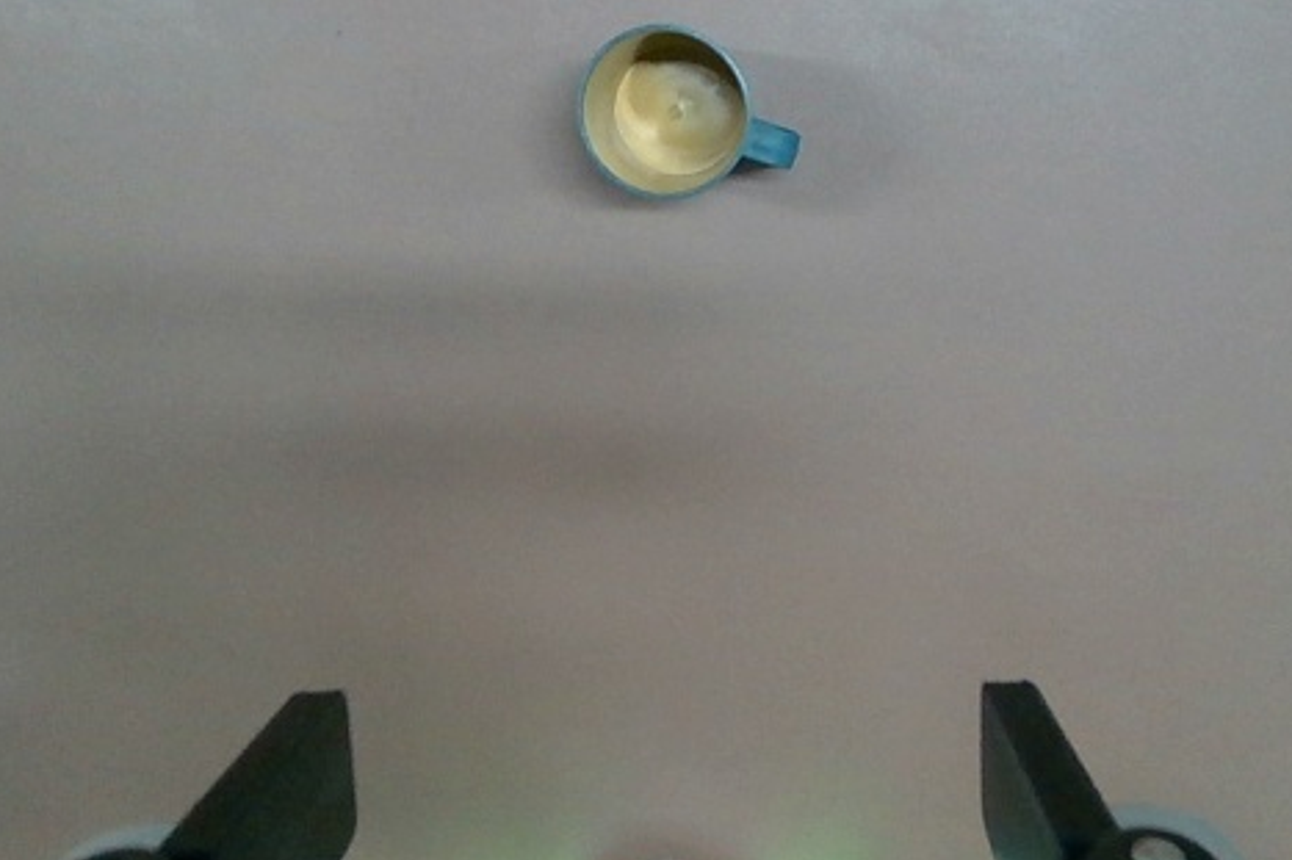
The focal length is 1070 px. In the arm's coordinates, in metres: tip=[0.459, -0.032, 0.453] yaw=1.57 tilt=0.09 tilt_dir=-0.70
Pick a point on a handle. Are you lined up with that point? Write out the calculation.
Handle: pixel (770, 142)
Going straight down, the gripper lands at: (760, 270)
Offset right in the picture: about 0.007 m
Offset up in the picture: about 0.074 m
Picture right, in the arm's axes = (cos(yaw), sin(yaw)) = (cos(1.57), sin(1.57)) = (0.001, 1.000)
Picture up, in the arm's axes = (-sin(yaw), cos(yaw)) = (-1.000, 0.001)
Move = offset right * picture right + offset up * picture up = 0.007 * (0.001, 1.000) + 0.074 * (-1.000, 0.001) = (-0.074, 0.007) m
Target = tip + move = (0.459, -0.032) + (-0.074, 0.007) = (0.385, -0.025) m
Distance to move = sqrt((-0.074)^2 + 0.007^2) = 0.074 m
Lined up (within 0.02 m)? 0.074 >= 0.02, so no
